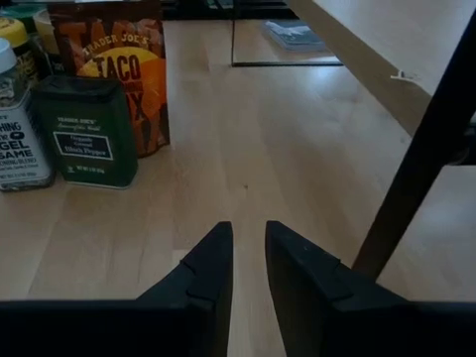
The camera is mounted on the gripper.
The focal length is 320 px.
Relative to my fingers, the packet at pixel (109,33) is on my left.
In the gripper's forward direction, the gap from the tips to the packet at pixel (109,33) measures 169 mm.
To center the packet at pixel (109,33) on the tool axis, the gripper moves 93 mm left and 75 mm up.
